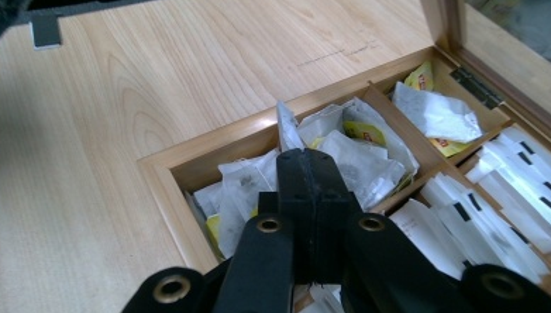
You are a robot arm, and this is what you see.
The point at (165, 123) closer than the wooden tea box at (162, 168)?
no
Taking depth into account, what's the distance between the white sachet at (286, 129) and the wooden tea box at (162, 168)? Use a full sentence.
The distance separating the white sachet at (286, 129) and the wooden tea box at (162, 168) is roughly 65 millimetres.
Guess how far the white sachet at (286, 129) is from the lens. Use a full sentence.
The distance from the camera to the white sachet at (286, 129) is 163 millimetres.
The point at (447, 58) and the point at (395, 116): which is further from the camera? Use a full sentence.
Of the point at (447, 58) and the point at (395, 116), the one with the larger depth is the point at (447, 58).
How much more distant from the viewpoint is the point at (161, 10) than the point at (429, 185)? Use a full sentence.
Relative to the camera, the point at (161, 10) is deeper than the point at (429, 185) by 155 millimetres.
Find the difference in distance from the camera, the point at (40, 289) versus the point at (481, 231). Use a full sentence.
The point at (40, 289) is more remote from the camera than the point at (481, 231) by 25 millimetres.
